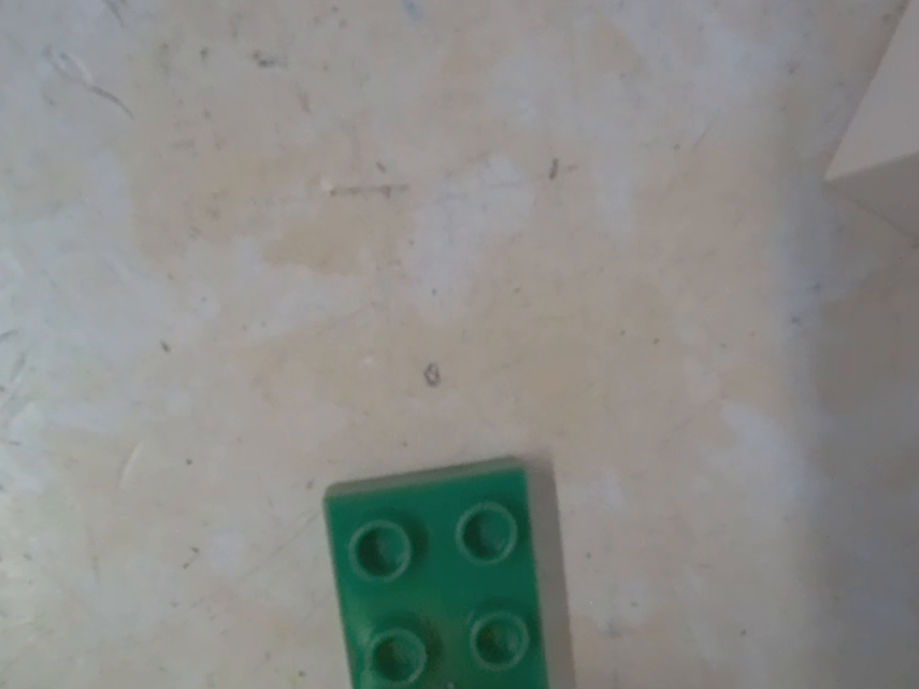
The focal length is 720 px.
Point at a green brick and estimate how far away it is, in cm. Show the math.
Location: (433, 556)
Endpoints: (343, 624), (539, 601)
Apparent span = sqrt((539 - 343)**2 + (624 - 601)**2) = 197 px
Real span ~ 3.1 cm
Depth = focal length * real span / apparent span = 720 * 3.1 / 197 = 11.3 cm
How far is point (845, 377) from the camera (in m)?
0.121
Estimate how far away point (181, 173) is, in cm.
10.9
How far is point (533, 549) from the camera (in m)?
0.112
